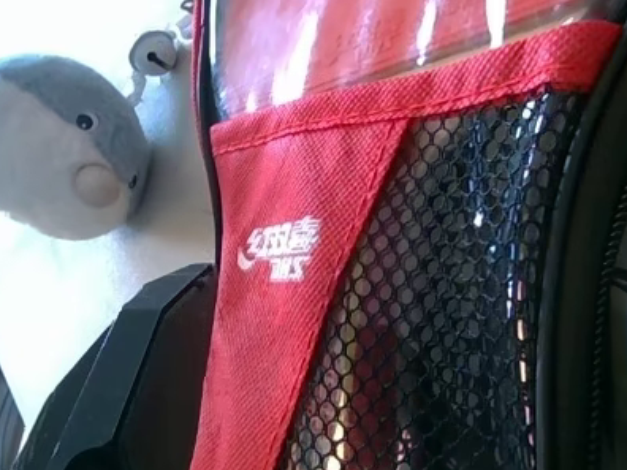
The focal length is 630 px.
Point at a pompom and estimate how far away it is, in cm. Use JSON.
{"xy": [45, 147], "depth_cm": 23.4}
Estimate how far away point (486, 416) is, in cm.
11.0
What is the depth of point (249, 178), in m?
0.177
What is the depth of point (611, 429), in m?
0.103
